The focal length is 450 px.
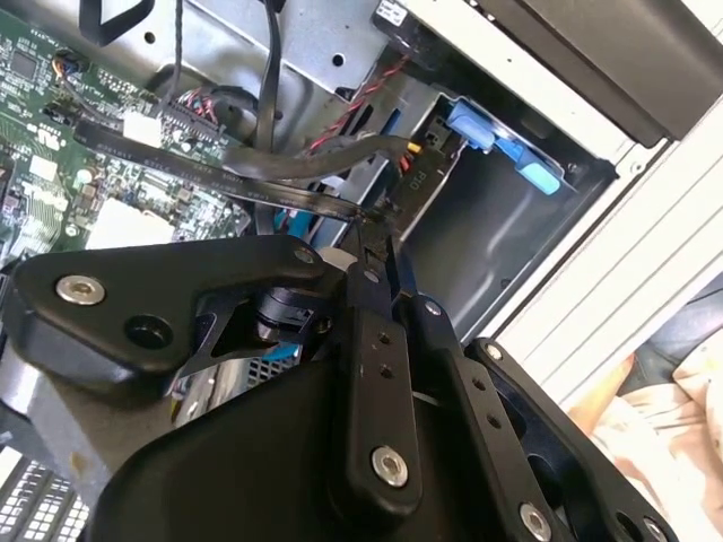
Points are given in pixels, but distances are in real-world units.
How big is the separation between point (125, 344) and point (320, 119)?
24.8cm

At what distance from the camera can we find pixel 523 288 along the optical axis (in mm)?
174

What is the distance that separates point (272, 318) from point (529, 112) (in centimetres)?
10.7

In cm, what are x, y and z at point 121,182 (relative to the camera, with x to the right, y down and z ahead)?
(-15.0, -5.5, 27.8)

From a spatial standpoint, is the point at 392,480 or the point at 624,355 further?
the point at 624,355

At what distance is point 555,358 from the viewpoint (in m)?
0.43

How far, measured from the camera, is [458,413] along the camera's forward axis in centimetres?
8.3

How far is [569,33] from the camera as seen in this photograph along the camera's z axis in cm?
12.6

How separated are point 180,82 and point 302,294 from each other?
0.712ft

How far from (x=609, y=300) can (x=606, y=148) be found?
0.31 metres

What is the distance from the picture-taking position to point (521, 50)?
0.13 meters

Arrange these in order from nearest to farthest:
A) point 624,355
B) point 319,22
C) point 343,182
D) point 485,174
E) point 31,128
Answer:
point 319,22
point 343,182
point 485,174
point 31,128
point 624,355

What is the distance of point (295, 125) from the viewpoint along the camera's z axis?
28.7 centimetres

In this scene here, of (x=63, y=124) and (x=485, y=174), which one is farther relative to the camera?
(x=63, y=124)

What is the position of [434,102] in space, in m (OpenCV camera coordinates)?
(0.024, -0.055, 0.146)

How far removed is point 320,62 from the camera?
18.7 cm

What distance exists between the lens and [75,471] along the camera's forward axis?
0.201 ft

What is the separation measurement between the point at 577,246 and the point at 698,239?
0.996ft

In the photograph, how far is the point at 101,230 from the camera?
0.28 metres

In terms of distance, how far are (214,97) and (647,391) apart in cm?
74.0

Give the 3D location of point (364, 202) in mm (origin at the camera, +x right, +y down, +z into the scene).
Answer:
(1, -26, 172)

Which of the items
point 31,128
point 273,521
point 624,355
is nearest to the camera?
point 273,521
